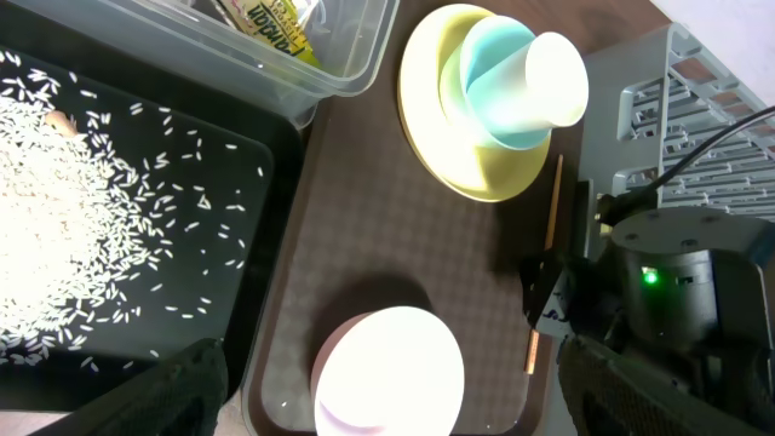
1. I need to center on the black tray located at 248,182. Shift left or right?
left
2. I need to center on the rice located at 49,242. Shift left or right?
left
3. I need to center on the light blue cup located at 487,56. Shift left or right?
right
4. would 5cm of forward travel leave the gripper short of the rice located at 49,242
Yes.
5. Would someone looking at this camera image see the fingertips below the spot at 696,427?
No.
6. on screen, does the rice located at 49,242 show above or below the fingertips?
Above.
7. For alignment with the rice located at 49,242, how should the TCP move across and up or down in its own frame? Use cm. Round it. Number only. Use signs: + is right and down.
[-19, 4]
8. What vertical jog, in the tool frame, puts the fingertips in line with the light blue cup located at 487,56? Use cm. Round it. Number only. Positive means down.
-5
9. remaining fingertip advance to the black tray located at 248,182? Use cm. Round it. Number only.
19
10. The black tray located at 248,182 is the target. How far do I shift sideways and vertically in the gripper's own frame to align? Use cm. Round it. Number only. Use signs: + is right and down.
[-10, 3]
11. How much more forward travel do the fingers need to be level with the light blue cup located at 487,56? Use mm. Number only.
323
